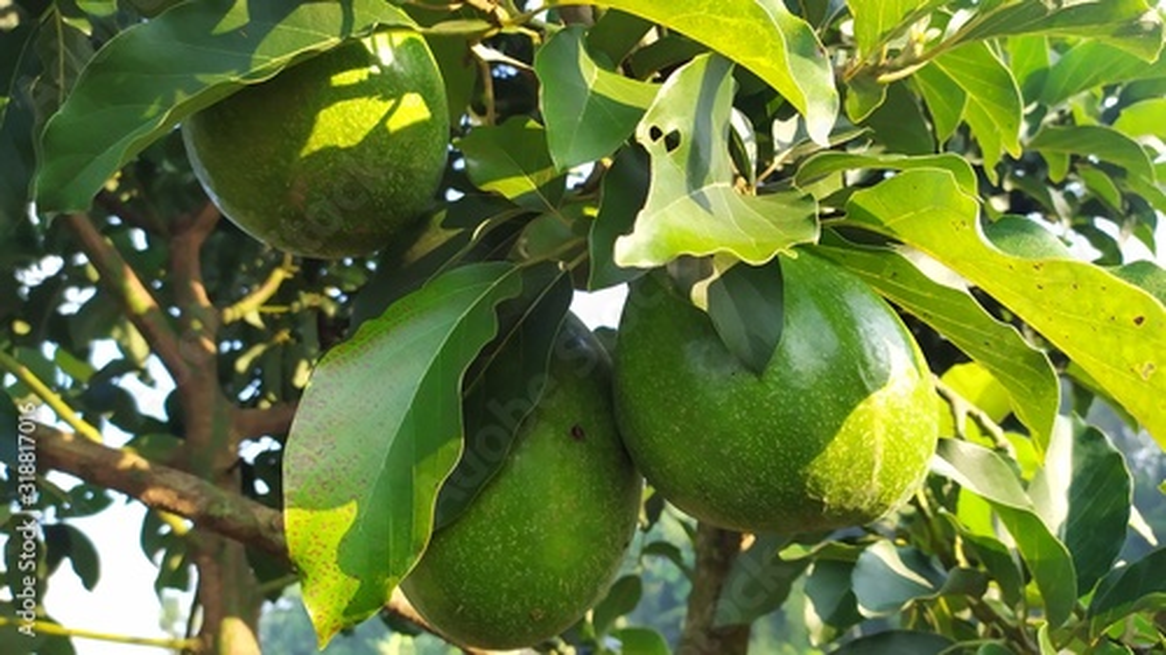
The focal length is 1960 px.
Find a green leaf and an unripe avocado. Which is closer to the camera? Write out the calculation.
Green leaf: at (383, 441), depth ≈ 68.5 cm
Unripe avocado: at (539, 518), depth ≈ 75.7 cm
Comparison: 68.5 < 75.7
Closer to the camera: green leaf
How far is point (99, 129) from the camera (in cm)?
69.1
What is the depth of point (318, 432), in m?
0.680
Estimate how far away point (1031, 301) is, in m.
0.694
